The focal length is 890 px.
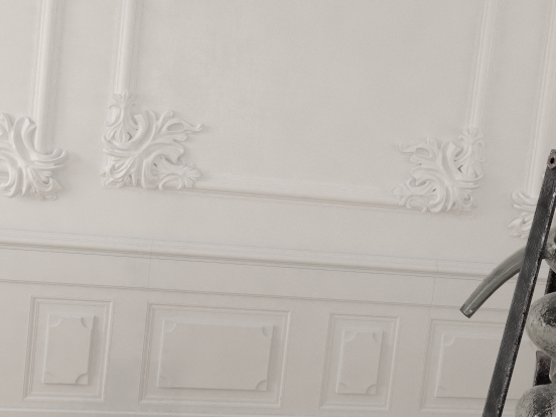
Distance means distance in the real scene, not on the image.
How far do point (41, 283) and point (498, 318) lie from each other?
1.87 m

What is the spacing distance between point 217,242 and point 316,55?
829 millimetres

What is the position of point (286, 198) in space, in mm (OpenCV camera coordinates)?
(34, -39, 3523)

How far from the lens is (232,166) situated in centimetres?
347

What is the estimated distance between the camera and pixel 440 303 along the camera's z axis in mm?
3695

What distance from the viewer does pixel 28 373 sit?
11.3ft

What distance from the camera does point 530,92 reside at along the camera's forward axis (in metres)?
3.66

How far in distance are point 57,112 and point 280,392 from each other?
4.64ft

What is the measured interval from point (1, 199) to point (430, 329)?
1.79 metres

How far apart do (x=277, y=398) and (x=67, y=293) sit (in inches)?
37.0

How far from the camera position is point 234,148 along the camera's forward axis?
3.46 meters

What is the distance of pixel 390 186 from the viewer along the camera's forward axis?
3607 millimetres

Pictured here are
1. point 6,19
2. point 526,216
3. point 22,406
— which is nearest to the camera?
point 6,19

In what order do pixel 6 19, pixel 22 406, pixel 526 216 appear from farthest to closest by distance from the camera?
pixel 526 216
pixel 22 406
pixel 6 19

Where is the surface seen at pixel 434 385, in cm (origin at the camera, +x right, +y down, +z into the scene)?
(66, 74, 377)

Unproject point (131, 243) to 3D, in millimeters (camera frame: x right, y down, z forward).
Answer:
(-557, 131, 3415)

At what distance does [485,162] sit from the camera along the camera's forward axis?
3.67m

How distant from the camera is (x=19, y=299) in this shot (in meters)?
3.39

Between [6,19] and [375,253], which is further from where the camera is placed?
[375,253]

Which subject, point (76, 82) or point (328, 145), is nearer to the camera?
point (76, 82)

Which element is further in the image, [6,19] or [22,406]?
[22,406]

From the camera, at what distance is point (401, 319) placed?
369 cm

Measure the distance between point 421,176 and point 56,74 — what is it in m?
1.48
